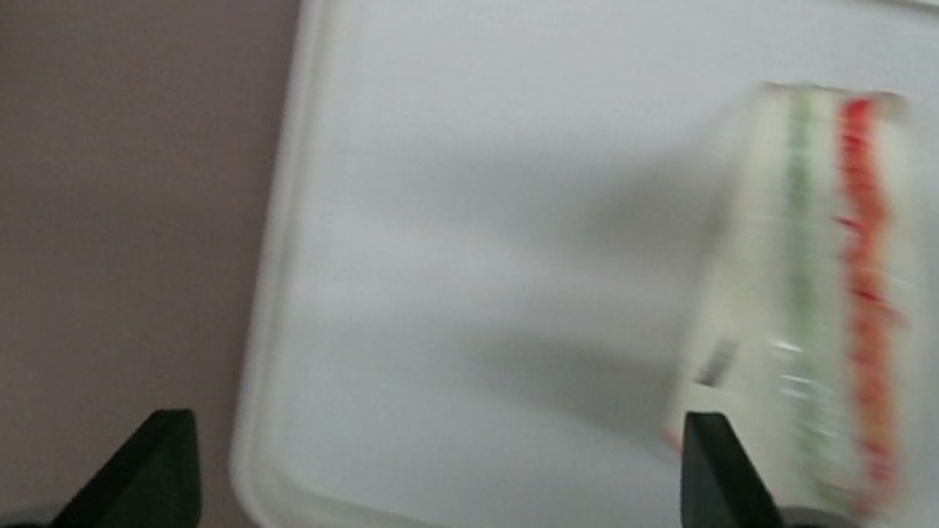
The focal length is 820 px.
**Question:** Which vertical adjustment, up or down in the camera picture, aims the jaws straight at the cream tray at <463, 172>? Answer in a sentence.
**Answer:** As shown by the wrist cam, the gripper reaches the cream tray at <463, 172> in aim by moving up.

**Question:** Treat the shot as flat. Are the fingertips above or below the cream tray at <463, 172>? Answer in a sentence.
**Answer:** The fingertips appear below the cream tray at <463, 172> in the shot.

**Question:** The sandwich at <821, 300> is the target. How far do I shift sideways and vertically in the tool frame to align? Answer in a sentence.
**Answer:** The in-plane displacement from the gripper axis to the sandwich at <821, 300> amounts to 12.9 centimeters right and 2.3 centimeters down.

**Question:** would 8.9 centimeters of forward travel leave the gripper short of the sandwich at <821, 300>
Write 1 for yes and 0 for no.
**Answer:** 1

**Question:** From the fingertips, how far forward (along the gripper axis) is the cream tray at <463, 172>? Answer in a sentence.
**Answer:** The forward distance from the fingertips along the gripper's pointing direction to the cream tray at <463, 172> is 15.3 centimeters.

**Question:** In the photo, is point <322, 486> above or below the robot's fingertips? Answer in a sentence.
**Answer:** In the photo, point <322, 486> is below the robot's fingertips.

